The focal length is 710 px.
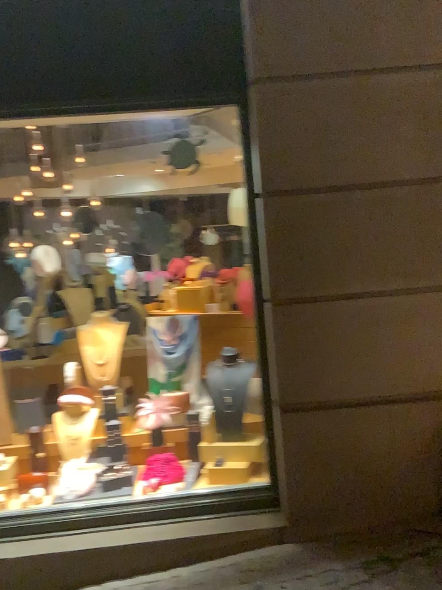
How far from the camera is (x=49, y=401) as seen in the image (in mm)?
4069

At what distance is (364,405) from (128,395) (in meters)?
1.49

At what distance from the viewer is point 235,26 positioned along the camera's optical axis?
3.09 metres

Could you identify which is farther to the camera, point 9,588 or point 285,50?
point 9,588

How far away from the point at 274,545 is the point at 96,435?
3.74ft

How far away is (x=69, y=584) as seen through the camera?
10.4ft

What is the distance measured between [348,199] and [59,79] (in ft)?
4.46

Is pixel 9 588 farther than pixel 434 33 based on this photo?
Yes

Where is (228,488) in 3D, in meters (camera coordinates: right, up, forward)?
(0.04, -0.91, 3.35)

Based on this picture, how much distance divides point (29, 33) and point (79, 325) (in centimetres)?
166

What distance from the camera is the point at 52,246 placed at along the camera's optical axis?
4215mm

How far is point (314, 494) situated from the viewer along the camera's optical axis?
3.16 meters

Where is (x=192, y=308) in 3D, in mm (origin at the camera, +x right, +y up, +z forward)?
(-149, -74, 3686)

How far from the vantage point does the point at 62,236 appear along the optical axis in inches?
165

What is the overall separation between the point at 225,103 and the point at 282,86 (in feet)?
0.97

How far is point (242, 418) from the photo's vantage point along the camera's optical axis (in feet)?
12.3

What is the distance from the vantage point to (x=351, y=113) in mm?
2988

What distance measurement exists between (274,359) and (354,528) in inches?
33.1

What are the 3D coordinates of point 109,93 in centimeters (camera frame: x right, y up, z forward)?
(-49, 88, 311)

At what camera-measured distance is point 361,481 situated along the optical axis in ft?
10.3
